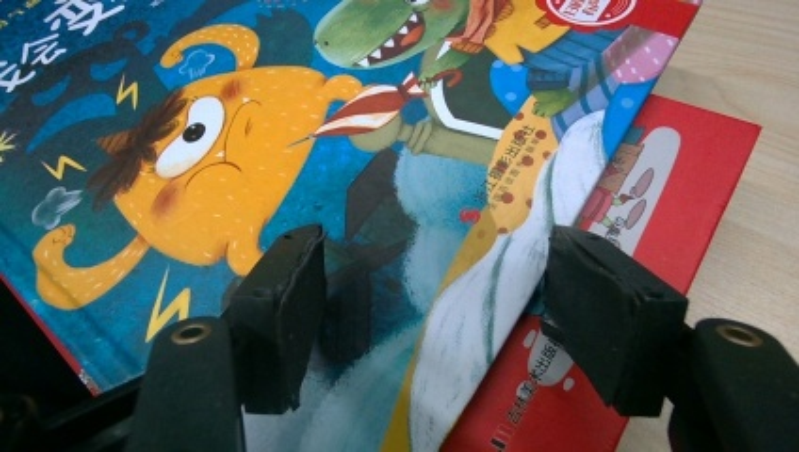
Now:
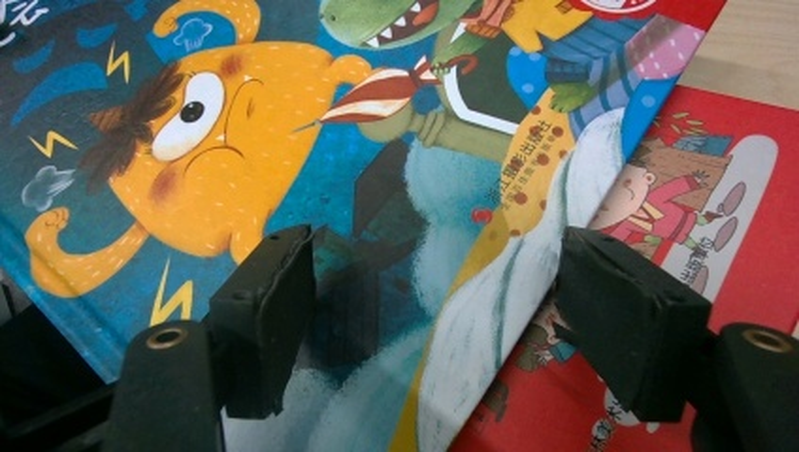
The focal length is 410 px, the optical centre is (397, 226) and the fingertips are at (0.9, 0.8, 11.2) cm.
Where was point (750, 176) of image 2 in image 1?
[658, 162]
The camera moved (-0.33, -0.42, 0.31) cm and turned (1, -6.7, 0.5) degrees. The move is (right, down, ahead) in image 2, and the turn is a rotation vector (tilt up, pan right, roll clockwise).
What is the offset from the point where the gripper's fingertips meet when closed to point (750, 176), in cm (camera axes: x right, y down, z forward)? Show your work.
Match in image 1: (658, 162)
Lens distortion: small, but the point shifts too little to triangulate reliably
Estimated depth ≈ 11.0 cm
Right of the camera = (x − centre x) × depth ÷ focal length = (750 − 397) × 11.0 ÷ 410 = 9.5 cm
Down from the camera = (y − centre y) × depth ÷ focal length = (176 − 226) × 11.0 ÷ 410 = -1.3 cm
From the fingertips = (right, down, depth) − fingertips = (9.5, -1.3, 11.0) − (0.9, 0.8, 11.2) = (8.6, -2.1, -0.2) cm
Is that point where the fingertips would close? no
